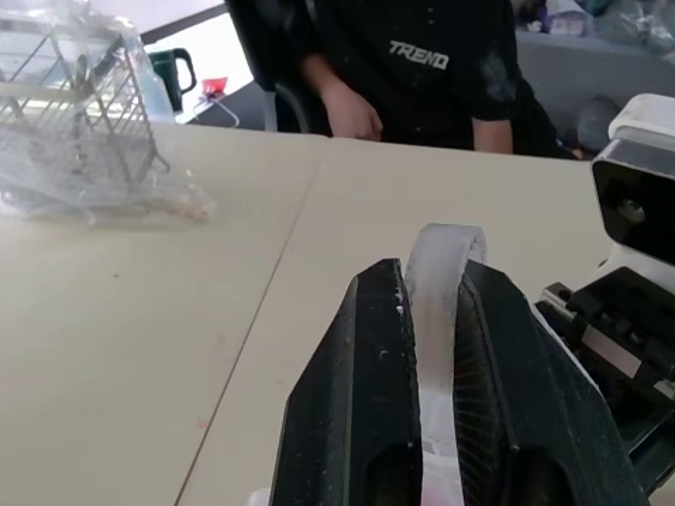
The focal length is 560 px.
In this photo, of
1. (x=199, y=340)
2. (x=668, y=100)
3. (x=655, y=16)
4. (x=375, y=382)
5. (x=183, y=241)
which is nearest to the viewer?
(x=375, y=382)

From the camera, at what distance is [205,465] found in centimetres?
30.5

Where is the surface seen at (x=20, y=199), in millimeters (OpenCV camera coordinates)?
(-269, -46, 484)

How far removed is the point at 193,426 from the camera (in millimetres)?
327

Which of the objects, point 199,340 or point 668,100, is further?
point 199,340

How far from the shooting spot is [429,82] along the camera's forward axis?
937 mm

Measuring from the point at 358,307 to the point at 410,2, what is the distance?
2.999 ft

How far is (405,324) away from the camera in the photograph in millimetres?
76

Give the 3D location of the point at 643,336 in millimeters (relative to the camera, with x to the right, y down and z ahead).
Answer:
(90, 25, 159)

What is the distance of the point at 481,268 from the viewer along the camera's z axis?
91 millimetres

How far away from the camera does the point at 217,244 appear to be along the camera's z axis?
0.48m

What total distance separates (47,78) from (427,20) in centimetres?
65.3

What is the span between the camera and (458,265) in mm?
94

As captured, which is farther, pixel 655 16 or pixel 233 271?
pixel 655 16

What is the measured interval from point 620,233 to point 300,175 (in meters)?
0.44

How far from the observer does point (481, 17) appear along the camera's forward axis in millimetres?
889

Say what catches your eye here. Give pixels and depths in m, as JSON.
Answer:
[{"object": "person", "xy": [410, 28], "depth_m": 0.900}]
